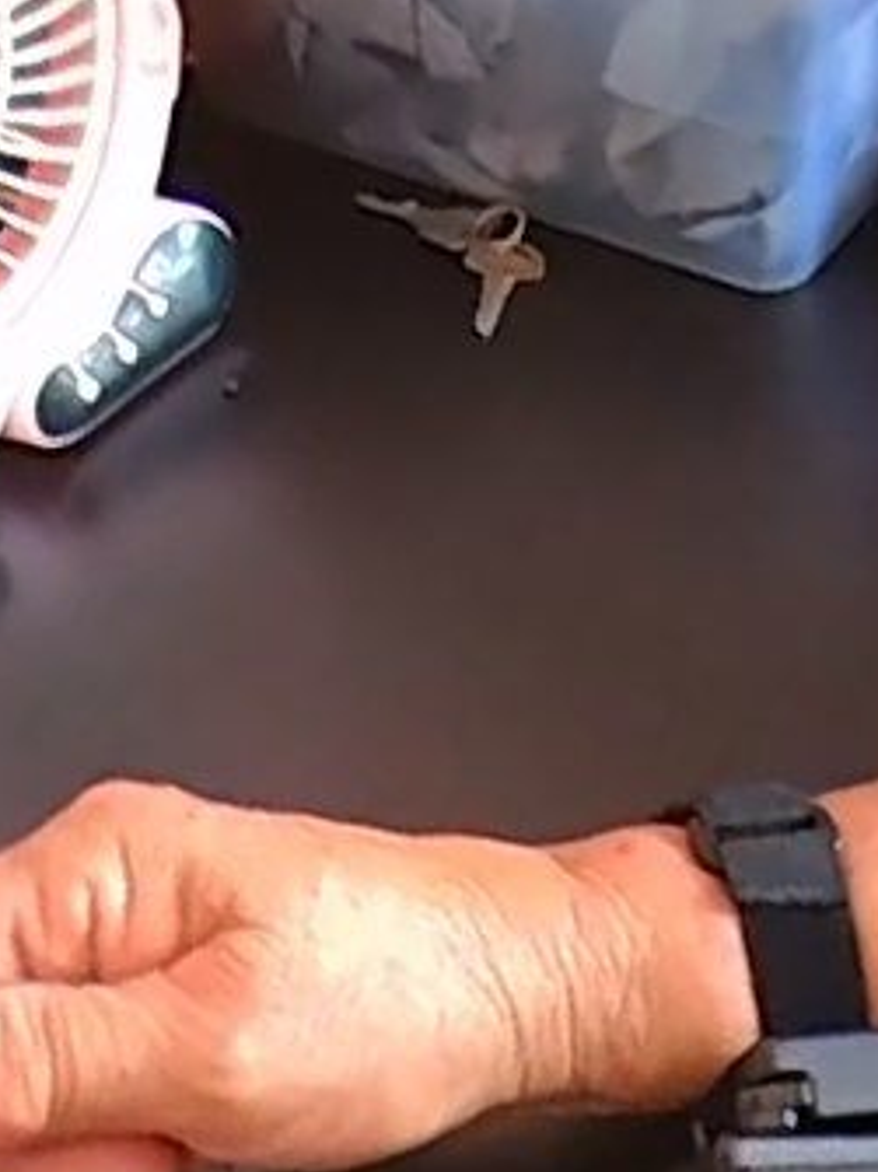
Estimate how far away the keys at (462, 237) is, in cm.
62.8
